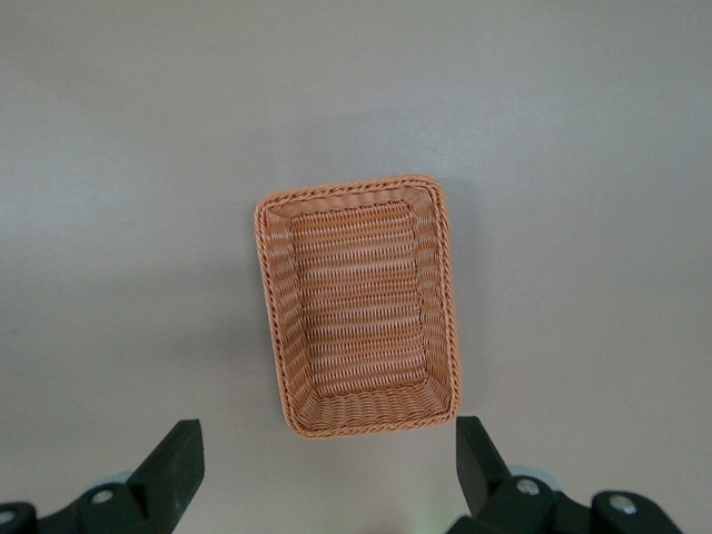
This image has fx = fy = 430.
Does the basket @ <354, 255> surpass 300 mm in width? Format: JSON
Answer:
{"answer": false}
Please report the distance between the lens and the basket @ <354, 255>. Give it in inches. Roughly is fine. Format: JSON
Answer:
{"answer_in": 24}
